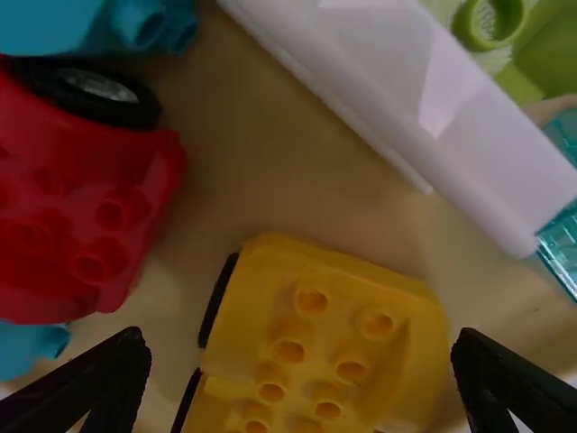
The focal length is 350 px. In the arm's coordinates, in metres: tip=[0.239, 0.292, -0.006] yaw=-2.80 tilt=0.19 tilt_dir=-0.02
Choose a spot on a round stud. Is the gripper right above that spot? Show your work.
Round stud: at (489, 22)
Going straight down, the gripper lands at: (297, 347)
Gap right in the picture ≈ 0.033 m
Gap up in the picture ≈ 0.076 m
Picture right, in the arm's axes = (cos(yaw), sin(yaw)) = (cos(-2.80), sin(-2.80)) = (-0.942, -0.335)
Picture up, in the arm's axes = (-sin(yaw), cos(yaw)) = (0.335, -0.942)
Move = gap right · picture right + gap up · picture up = 0.033 · (-0.942, -0.335) + 0.076 · (0.335, -0.942) = (-0.006, -0.083) m
New position = tip + move = (0.239, 0.292) + (-0.006, -0.083) = (0.233, 0.209) m
Distance to move = √((-0.006)² + (-0.083)²) = 0.083 m
Lined up (within 0.02 m)? 0.083 ≥ 0.02, so no
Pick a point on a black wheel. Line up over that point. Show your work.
Black wheel: at (124, 109)
Going straight down, the gripper lands at: (297, 347)
Gap right in the picture ≈ -0.039 m
Gap up in the picture ≈ 0.061 m
Picture right, in the arm's axes = (cos(yaw), sin(yaw)) = (cos(-2.80), sin(-2.80)) = (-0.942, -0.335)
Picture up, in the arm's axes = (-sin(yaw), cos(yaw)) = (0.335, -0.942)
Move = gap right · picture right + gap up · picture up = -0.039 · (-0.942, -0.335) + 0.061 · (0.335, -0.942) = (0.057, -0.044) m
New position = tip + move = (0.239, 0.292) + (0.057, -0.044) = (0.296, 0.248) m
Distance to move = √(0.057² + (-0.044)²) = 0.072 m
Lined up before moving (within 0.02 m)? 0.072 ≥ 0.02, so no
